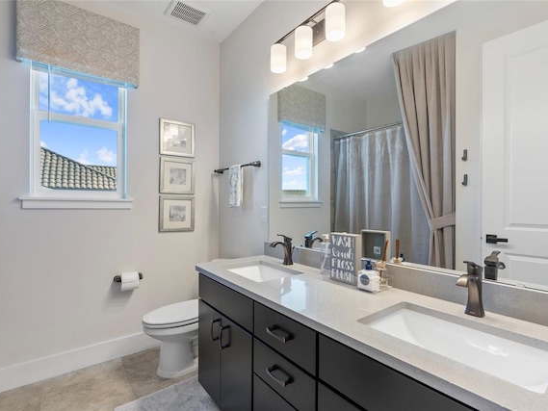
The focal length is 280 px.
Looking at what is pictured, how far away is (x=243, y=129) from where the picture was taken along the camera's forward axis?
2436 mm

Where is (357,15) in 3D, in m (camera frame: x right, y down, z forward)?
(0.45, -1.02, 1.51)

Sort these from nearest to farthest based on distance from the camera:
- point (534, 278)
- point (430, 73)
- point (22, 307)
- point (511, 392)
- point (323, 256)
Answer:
1. point (511, 392)
2. point (534, 278)
3. point (430, 73)
4. point (323, 256)
5. point (22, 307)

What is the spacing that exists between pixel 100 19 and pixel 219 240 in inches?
79.2

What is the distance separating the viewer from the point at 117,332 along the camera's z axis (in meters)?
2.29

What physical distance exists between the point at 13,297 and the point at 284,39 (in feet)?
8.33

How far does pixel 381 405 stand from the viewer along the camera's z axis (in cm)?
72

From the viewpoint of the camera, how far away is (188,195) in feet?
8.56

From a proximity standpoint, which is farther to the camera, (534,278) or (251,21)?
(251,21)

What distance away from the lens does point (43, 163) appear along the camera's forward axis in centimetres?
206

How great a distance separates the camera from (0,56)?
6.15 feet

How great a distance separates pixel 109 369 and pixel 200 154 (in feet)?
6.16

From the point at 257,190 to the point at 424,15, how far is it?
1492mm

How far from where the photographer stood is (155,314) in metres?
1.99

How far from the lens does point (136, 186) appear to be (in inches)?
92.9

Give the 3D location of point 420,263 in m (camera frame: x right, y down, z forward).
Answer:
(0.65, 0.26, 1.24)

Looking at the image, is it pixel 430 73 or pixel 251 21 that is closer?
pixel 430 73

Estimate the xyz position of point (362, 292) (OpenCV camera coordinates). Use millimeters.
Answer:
(382, 373, 1202)

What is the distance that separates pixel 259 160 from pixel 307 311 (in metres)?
1.47

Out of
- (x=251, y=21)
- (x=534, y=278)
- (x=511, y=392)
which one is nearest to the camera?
(x=511, y=392)

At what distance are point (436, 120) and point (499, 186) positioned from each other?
360mm

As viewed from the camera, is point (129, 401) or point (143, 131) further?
point (143, 131)

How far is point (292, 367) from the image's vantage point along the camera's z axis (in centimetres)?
100
